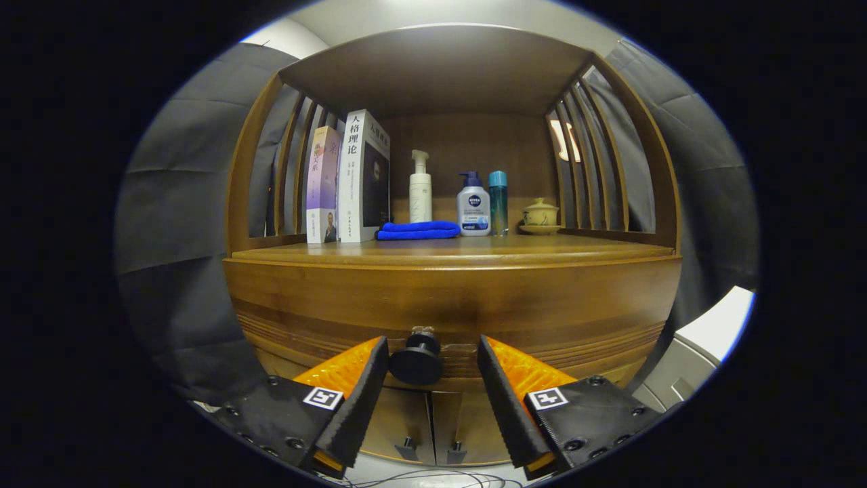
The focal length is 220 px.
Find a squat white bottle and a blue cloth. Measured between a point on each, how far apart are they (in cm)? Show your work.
Squat white bottle: at (474, 198), depth: about 38.5 cm
Blue cloth: at (437, 229), depth: about 35.6 cm
Gap across the image: about 9.4 cm
Depth gap = 38.5 - 35.6 = 2.9 cm
Straight-line distance = sqrt(gap across the image^2 + depth gap^2) = sqrt(9.4^2 + 2.9^2) = 9.8 cm
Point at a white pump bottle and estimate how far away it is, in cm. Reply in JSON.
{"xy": [420, 180], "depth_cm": 39.5}
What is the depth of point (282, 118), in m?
0.653
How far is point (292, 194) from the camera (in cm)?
32.5
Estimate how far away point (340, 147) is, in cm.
34.1
